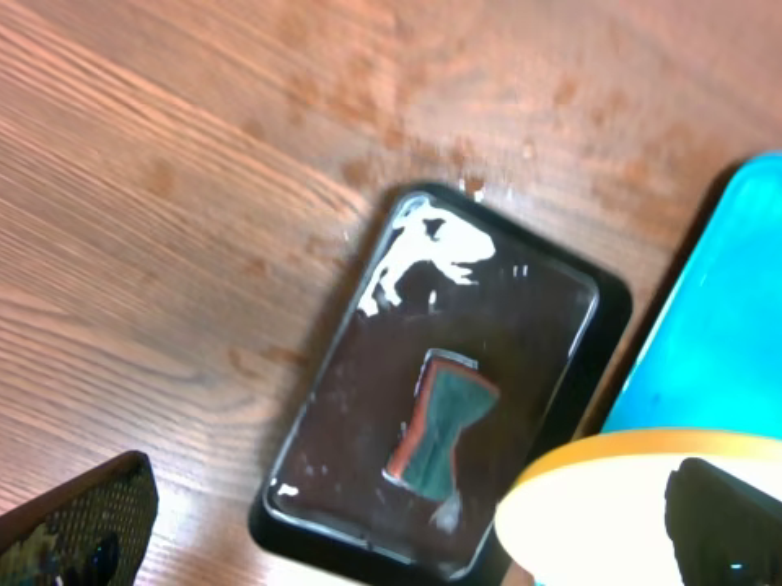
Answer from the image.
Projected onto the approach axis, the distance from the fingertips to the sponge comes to 24.1 cm.
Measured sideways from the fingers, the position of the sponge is 2.4 cm right.
